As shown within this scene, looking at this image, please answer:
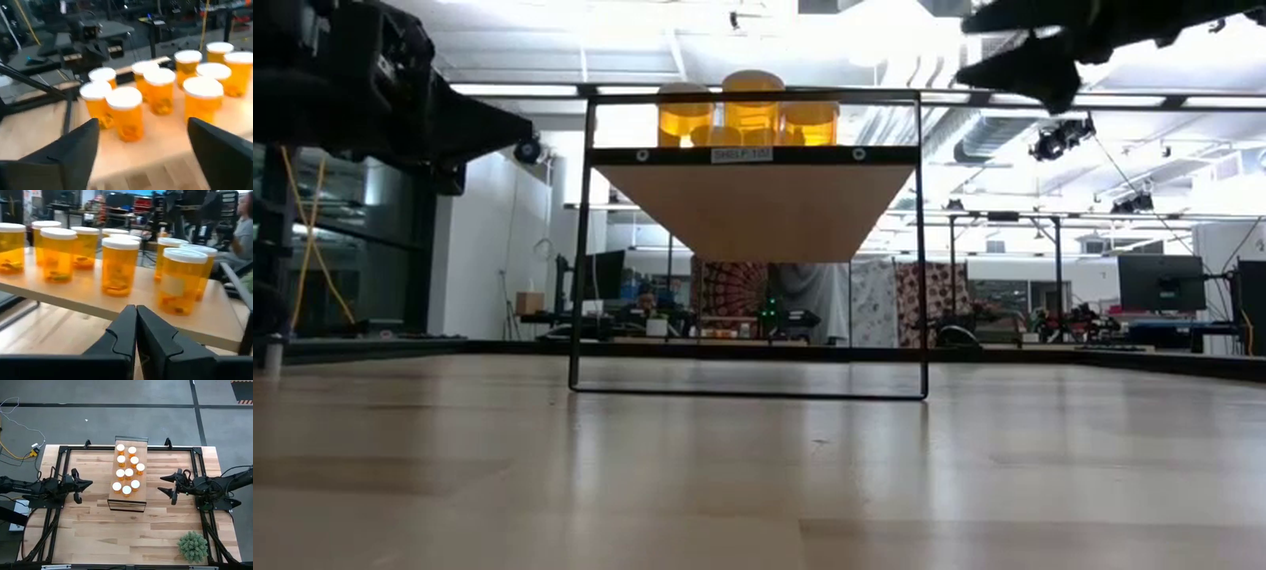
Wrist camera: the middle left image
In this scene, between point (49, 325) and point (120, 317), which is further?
point (49, 325)

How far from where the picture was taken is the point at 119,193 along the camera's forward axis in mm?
3840

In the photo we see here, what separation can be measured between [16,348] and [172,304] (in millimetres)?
290

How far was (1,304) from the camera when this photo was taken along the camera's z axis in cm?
45.2

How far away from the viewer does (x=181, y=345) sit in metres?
0.065

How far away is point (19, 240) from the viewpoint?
0.273 m

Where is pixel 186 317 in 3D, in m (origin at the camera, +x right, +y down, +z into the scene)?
(0.064, 0.035, 0.221)

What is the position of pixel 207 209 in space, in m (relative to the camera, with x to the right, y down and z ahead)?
(0.175, -0.163, 0.440)

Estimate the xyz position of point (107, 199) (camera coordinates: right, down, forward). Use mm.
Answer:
(-373, -1675, 3942)

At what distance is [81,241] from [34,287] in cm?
10.8

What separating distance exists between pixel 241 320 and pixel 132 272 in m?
0.136

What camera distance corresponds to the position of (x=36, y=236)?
31.1cm

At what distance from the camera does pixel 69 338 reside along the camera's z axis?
39.4 cm

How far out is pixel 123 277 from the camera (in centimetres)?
24.5

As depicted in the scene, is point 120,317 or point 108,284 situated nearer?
point 120,317

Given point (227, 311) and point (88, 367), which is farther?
point (227, 311)

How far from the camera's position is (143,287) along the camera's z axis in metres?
0.295

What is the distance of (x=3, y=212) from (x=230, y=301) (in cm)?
435.3

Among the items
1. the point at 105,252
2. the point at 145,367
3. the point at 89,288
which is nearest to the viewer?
the point at 145,367

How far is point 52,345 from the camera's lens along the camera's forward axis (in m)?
0.372

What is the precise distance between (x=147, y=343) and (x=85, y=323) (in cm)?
38.5

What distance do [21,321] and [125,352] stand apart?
432 mm

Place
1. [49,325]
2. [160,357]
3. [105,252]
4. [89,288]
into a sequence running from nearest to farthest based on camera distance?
[160,357], [105,252], [89,288], [49,325]
